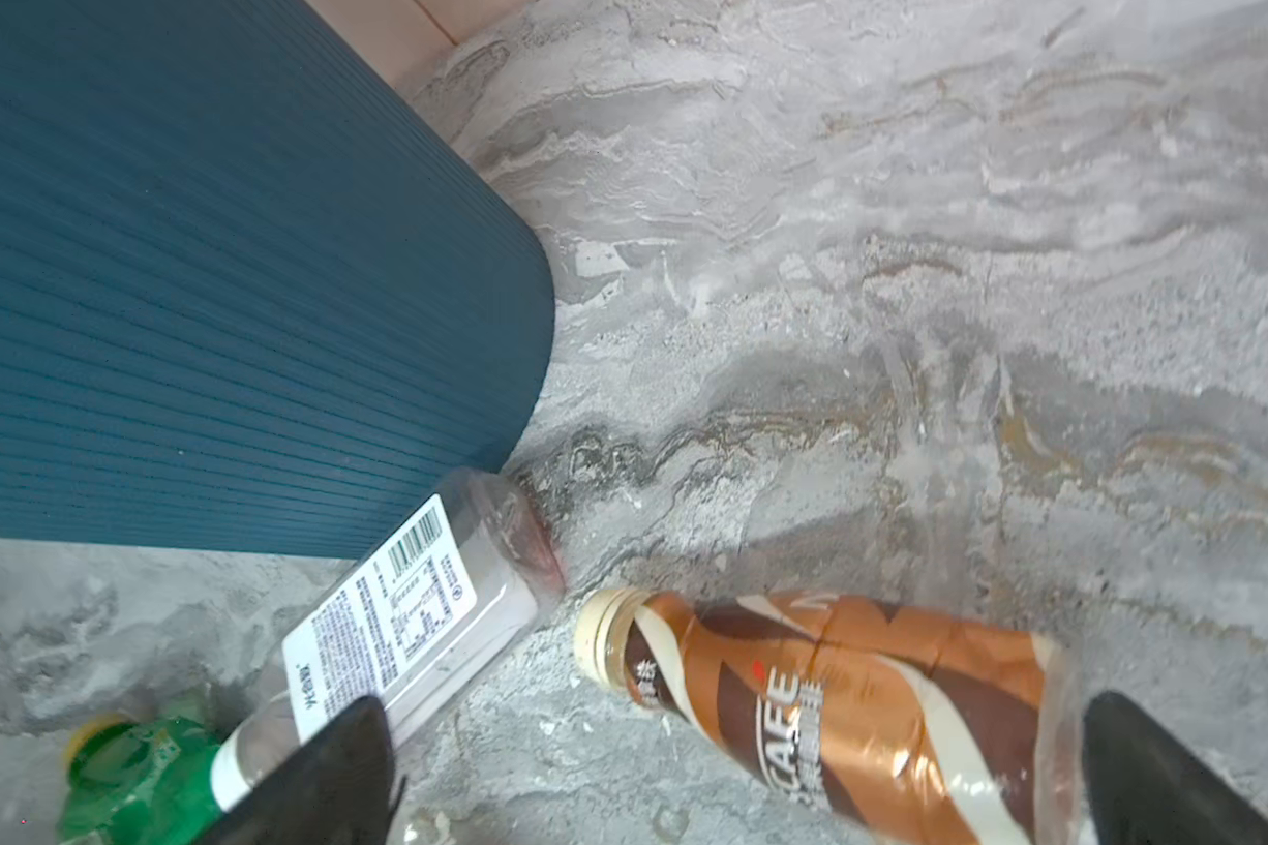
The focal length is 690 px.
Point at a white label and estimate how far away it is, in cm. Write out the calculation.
Location: (359, 644)
Endpoints: (292, 706), (456, 551)
Apparent size = √((456 − 292)² + (706 − 551)²) = 226 px
Actual size ≈ 9.1 cm
Distance from the camera = focal length × actual size ÷ apparent size = 690 × 9.1 ÷ 226 = 27.8 cm
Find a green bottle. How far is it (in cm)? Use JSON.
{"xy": [138, 812], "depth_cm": 30.9}
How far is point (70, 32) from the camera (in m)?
0.166
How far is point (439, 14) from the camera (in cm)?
50.7
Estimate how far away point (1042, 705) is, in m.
0.163
